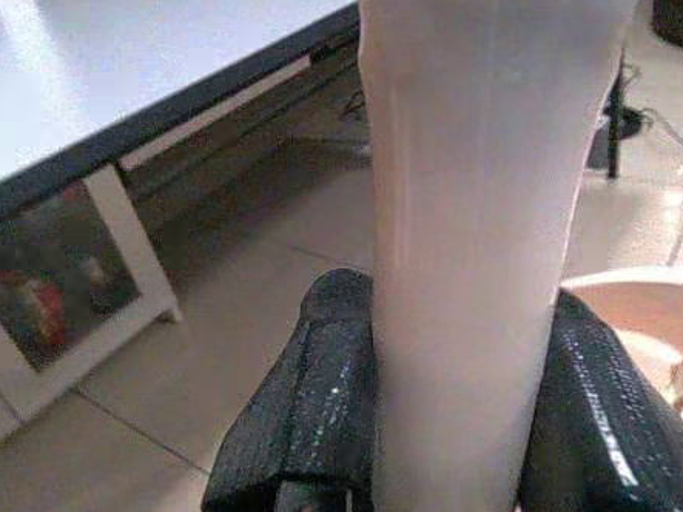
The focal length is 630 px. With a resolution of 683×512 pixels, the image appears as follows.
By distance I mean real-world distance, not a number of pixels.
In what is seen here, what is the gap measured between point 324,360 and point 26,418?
1.168 m

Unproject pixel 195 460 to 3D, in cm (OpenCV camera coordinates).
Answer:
(-22.1, 31.1, 97.6)

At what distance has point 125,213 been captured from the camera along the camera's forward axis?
3.688ft

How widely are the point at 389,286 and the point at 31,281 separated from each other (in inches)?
43.57

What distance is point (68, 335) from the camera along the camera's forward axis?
111.3 centimetres

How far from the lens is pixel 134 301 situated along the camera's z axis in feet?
3.910

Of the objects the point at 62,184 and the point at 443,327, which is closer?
the point at 443,327

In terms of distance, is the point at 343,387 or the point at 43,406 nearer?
the point at 343,387

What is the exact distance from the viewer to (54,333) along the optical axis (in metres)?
1.095

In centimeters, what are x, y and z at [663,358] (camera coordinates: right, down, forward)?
(30.7, 9.9, 57.8)

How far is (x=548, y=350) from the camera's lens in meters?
0.071

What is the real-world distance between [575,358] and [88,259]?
3.742ft

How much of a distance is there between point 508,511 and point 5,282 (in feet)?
3.574

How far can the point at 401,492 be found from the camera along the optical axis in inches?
2.98

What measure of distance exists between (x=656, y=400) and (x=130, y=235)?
1.157 m

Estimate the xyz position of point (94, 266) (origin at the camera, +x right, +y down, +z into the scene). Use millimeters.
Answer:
(-426, 18, 1120)

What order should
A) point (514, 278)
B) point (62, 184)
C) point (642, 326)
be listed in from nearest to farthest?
point (514, 278), point (62, 184), point (642, 326)

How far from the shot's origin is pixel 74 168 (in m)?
0.376

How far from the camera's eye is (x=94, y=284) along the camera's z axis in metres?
1.130

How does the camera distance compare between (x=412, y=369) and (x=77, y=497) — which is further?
(x=77, y=497)

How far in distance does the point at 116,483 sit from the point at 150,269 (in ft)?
1.262

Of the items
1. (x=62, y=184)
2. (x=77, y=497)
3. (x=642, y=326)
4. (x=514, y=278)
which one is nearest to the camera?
(x=514, y=278)

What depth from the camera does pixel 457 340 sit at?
2.48 inches
